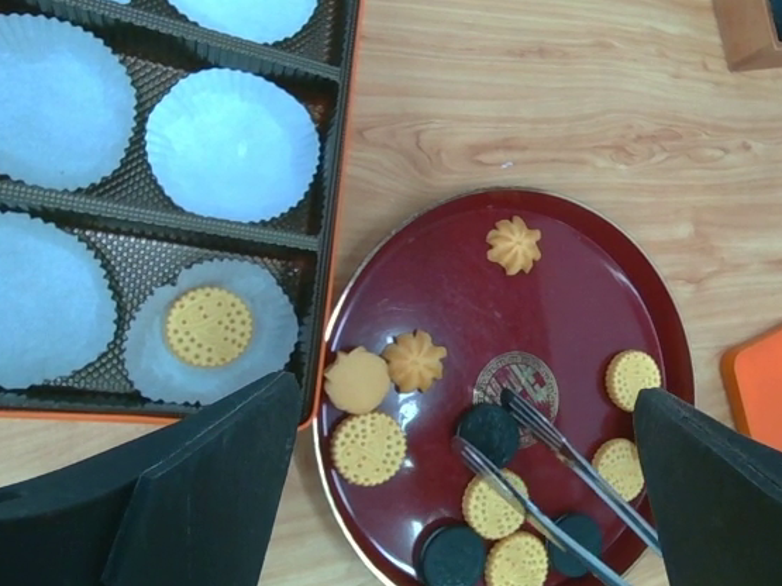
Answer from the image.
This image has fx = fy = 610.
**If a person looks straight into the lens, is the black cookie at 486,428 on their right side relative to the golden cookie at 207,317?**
No

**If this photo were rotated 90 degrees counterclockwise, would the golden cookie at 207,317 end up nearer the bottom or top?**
Bottom

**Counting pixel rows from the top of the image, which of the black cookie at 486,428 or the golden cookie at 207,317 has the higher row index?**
The black cookie

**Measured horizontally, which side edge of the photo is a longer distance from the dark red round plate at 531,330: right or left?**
Left

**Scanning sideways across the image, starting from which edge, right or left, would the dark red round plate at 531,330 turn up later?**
Left

